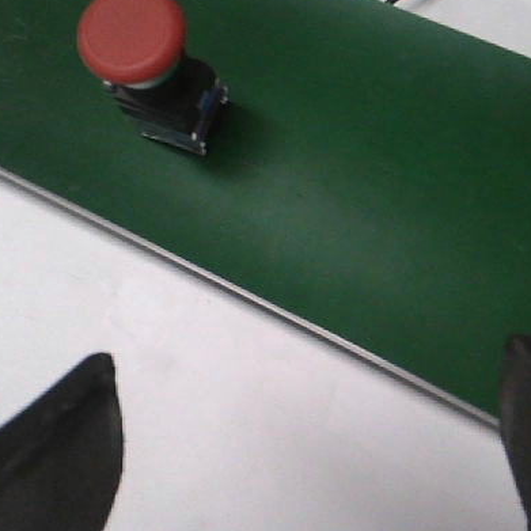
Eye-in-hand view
Quick sanity check: is the red button closer than 6 centimetres to the end effector tips? Reply YES or NO.
Answer: NO.
